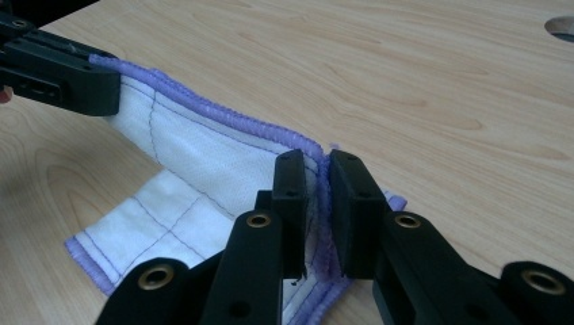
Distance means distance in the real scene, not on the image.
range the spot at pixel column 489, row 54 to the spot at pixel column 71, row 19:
20.4 inches
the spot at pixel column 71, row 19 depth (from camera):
16.2 inches
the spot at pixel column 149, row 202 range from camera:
7.8 inches
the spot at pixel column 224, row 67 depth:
11.6 inches
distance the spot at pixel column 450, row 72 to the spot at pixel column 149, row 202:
10.2 inches
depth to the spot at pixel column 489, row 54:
10.3 inches
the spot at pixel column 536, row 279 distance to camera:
2.2 inches
